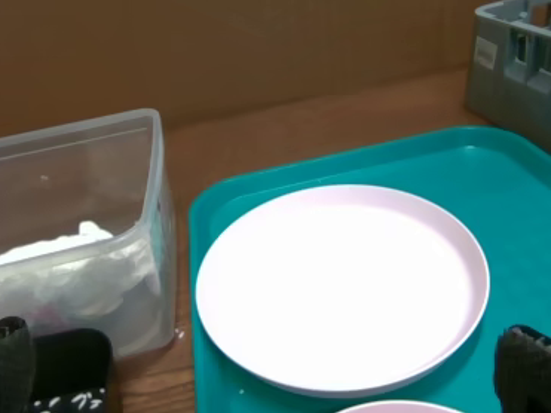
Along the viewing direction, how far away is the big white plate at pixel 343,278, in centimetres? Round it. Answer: 33
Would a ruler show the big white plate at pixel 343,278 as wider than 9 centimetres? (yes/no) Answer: yes
